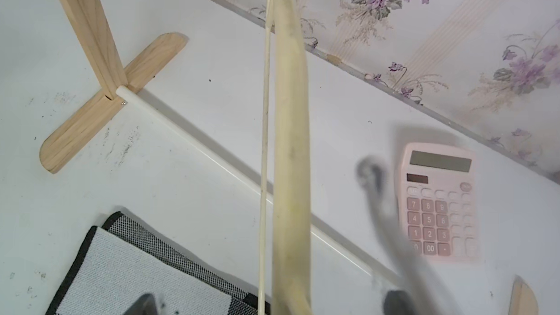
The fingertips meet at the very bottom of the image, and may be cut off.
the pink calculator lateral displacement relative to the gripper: right by 22.7 cm
